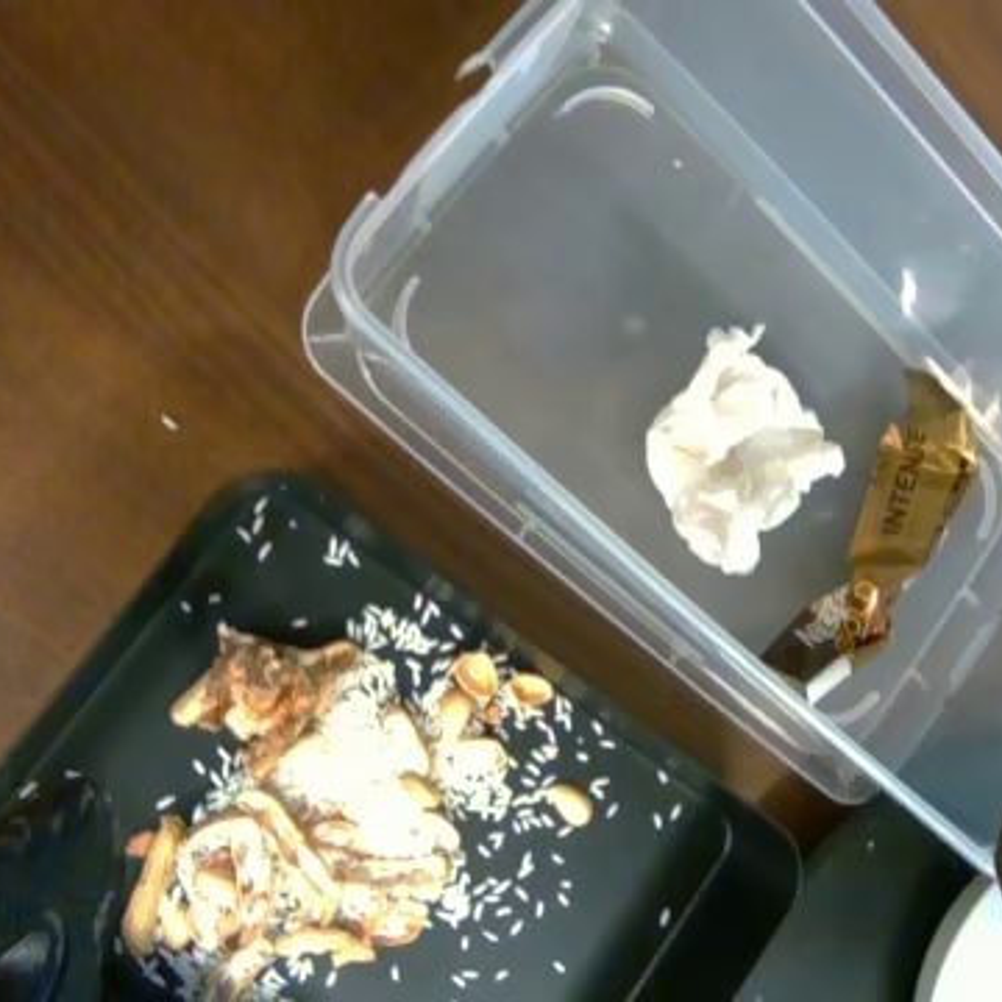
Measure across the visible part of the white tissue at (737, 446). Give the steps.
Physical size ≈ 6.6 cm
Edge pixels: (663, 495), (801, 405)
Size in the image = √((801 - 663)² + (495 - 405)²) = 165 px
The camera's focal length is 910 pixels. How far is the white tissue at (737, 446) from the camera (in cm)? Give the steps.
Distance from the camera = focal length · physical size / size in the image = 910 · 6.6 / 165 = 36.4 cm
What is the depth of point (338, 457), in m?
0.336
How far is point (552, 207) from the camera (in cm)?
35.8
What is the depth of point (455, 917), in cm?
35.3
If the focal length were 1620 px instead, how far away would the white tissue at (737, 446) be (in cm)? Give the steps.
Distance from the camera = focal length · physical size / size in the image = 1620 · 6.6 / 165 = 64.8 cm
